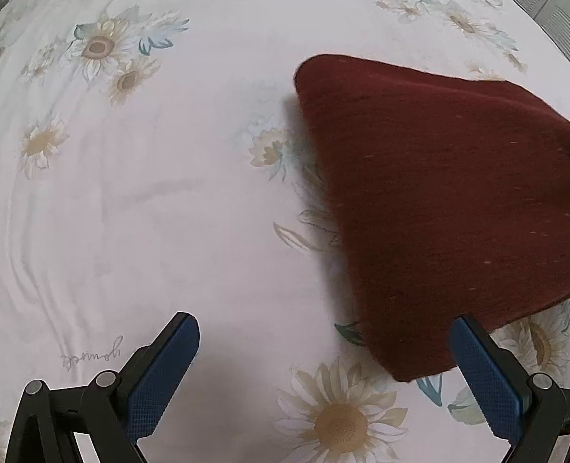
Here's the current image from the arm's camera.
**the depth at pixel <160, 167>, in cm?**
22.8 centimeters

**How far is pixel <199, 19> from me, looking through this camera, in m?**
0.297 meters

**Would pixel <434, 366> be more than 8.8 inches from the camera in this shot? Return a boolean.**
false

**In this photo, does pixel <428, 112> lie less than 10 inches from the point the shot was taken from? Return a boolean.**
true

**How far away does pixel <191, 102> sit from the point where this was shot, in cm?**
25.0 centimeters

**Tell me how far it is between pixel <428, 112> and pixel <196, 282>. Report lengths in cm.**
20.0 centimeters

